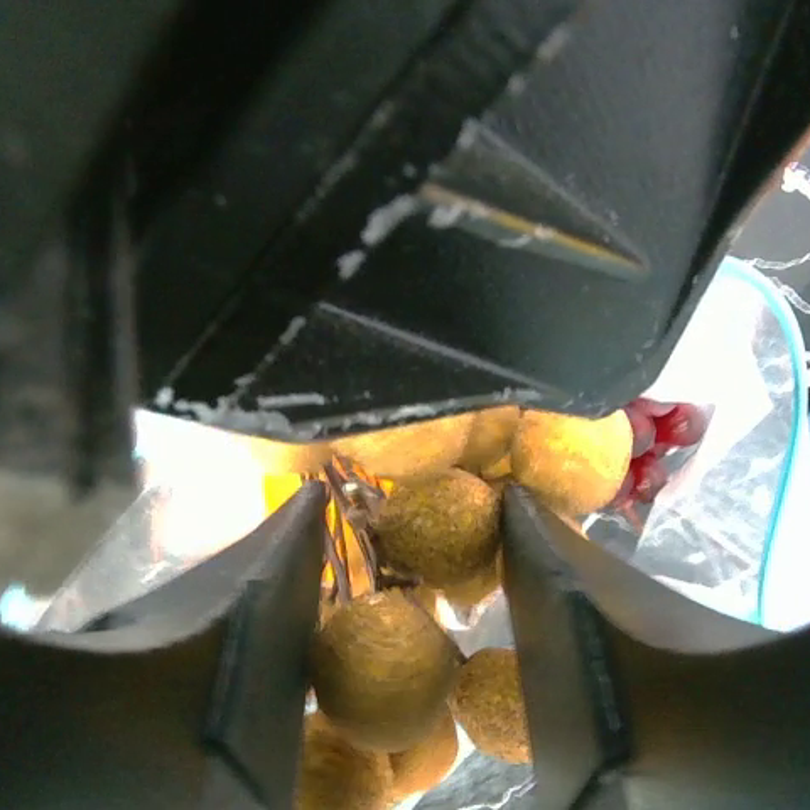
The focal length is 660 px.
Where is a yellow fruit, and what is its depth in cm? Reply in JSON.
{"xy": [572, 459], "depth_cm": 14.8}
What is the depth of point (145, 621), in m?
0.074
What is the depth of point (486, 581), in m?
0.146
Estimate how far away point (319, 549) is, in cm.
13.8
